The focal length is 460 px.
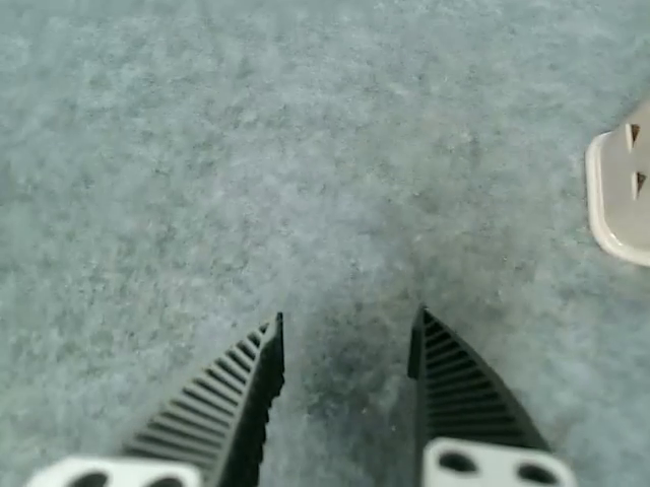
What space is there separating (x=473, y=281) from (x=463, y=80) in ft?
0.305

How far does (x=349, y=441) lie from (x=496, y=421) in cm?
9.9

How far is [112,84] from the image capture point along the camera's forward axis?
7.94 inches

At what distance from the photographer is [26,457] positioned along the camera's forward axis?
16.3 centimetres

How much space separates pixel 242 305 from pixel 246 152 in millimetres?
66

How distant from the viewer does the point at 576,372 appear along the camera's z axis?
0.184 m

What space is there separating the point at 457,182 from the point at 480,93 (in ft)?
0.147

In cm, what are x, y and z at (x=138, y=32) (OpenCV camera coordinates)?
(-7.9, -9.3, 20.9)

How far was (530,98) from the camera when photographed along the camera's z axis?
21.1cm

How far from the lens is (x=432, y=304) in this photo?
7.28 inches

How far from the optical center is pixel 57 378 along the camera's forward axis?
16.9 cm

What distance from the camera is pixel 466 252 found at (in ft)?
0.629

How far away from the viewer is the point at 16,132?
0.633ft

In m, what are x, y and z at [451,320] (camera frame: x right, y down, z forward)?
(0.054, 0.032, 0.184)

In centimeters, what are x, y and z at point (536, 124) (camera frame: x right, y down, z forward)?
(9.9, -5.1, 20.7)

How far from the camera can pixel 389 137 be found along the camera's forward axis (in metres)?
0.202

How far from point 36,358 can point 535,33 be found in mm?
258

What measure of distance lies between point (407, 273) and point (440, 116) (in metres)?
0.073
